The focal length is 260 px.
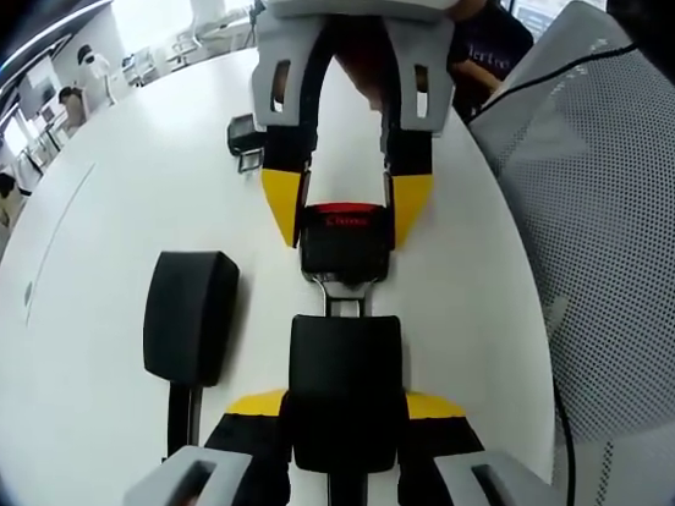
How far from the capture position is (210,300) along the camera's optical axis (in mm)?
119

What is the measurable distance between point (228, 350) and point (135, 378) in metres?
0.08

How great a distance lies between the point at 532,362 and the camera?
0.386 feet

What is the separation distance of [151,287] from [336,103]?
0.26 m

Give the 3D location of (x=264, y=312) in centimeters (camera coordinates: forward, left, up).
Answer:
(14.2, 4.2, -3.4)

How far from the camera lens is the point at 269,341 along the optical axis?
0.438ft

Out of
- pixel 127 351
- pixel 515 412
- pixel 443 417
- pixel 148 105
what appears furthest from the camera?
pixel 148 105

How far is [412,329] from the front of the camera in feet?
0.44

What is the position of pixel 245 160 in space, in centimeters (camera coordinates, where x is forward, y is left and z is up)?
(21.1, 8.2, 8.2)

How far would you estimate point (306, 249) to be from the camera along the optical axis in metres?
0.14

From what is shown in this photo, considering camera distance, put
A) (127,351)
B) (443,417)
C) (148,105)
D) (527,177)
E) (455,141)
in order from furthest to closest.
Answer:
(148,105)
(455,141)
(527,177)
(127,351)
(443,417)

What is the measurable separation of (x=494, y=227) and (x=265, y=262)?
0.16 meters

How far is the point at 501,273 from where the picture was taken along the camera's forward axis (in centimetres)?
14.9

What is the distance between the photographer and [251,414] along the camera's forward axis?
7.5 cm

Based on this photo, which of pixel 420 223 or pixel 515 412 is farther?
pixel 420 223

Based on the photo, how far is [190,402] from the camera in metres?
0.11

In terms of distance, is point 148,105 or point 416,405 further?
point 148,105

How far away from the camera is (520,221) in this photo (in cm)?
17.9

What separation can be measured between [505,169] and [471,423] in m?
0.21

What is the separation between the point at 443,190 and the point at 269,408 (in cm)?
18.4

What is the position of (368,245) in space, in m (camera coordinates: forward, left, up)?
(0.140, -0.017, 0.004)

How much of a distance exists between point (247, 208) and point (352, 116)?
14.8 centimetres

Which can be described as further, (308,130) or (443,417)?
(308,130)
